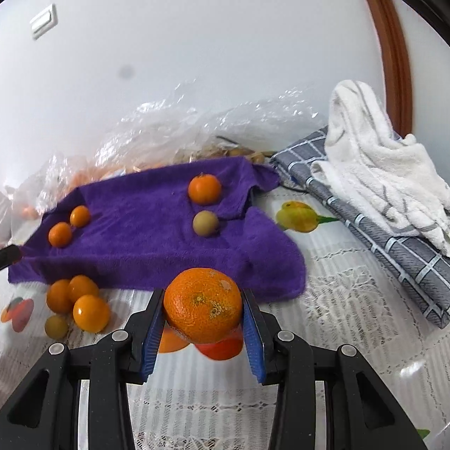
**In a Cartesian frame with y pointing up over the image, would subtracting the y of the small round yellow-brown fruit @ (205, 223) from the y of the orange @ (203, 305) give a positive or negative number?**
negative

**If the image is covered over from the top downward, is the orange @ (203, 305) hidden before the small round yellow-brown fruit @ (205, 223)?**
no

